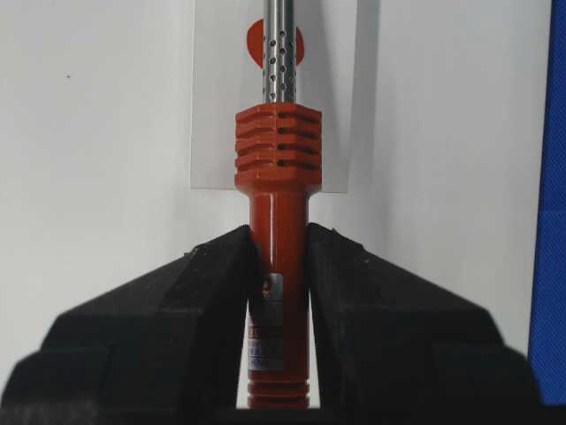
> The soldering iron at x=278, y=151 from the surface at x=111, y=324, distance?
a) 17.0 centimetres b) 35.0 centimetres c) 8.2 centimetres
c
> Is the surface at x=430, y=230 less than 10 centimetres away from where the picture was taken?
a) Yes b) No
b
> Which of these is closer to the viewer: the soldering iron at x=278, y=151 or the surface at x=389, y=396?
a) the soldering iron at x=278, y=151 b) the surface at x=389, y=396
b
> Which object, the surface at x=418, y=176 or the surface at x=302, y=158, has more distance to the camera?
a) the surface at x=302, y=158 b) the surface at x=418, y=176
b
